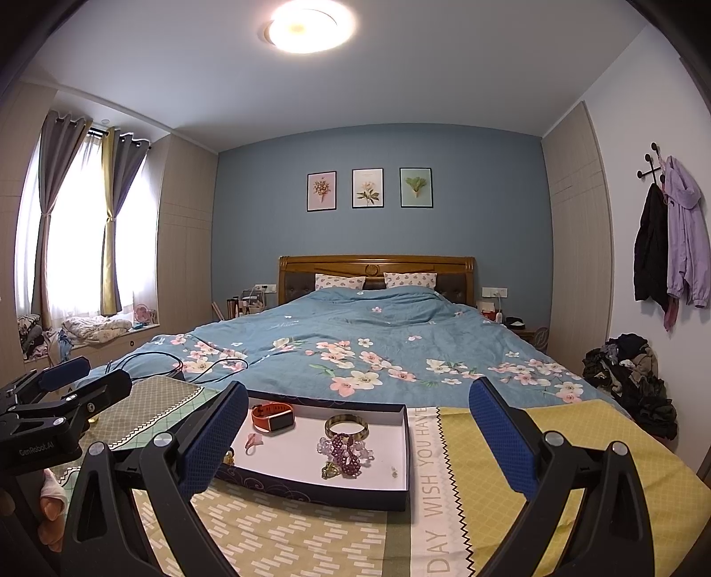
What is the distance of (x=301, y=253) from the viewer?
2593 millimetres

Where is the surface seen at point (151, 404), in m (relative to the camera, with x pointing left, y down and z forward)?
(0.371, 0.175, 0.368)

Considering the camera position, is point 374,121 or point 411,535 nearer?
point 411,535

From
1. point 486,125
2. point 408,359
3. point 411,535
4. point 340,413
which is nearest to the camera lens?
point 411,535

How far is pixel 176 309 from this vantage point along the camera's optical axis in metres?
2.303

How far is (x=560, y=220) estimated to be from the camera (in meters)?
1.921

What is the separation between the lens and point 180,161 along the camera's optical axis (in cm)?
206.9

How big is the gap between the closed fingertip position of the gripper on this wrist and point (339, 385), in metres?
0.548

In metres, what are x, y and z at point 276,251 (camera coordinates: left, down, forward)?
(0.812, -0.560, 2.640)

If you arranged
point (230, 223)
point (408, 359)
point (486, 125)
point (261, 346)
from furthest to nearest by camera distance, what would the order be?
point (230, 223)
point (486, 125)
point (261, 346)
point (408, 359)

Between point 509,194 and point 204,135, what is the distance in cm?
313.6

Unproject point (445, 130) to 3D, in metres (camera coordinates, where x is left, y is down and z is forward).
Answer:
(-0.876, -1.743, 2.179)

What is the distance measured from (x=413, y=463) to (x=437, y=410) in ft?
0.419

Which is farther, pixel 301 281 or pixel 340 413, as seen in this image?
pixel 301 281

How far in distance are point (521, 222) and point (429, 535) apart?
8.788ft

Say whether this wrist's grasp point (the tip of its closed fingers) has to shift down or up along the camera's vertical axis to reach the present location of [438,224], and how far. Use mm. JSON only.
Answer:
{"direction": "up", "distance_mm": 785}

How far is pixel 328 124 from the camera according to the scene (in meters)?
2.289

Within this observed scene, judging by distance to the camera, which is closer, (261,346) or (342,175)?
(261,346)

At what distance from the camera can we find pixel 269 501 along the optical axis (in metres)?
0.218

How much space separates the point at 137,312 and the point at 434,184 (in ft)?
10.151

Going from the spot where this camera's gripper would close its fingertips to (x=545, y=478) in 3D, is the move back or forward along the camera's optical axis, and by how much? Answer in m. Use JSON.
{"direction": "back", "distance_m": 0.084}

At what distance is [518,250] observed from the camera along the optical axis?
219.9cm

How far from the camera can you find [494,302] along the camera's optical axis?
7.555ft

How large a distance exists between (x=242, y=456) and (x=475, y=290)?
94.61 inches

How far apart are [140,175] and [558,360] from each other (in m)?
4.517

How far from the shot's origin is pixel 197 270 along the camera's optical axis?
2587mm

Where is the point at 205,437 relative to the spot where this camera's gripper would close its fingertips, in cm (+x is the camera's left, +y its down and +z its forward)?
(4.7, 0.3, -6.3)
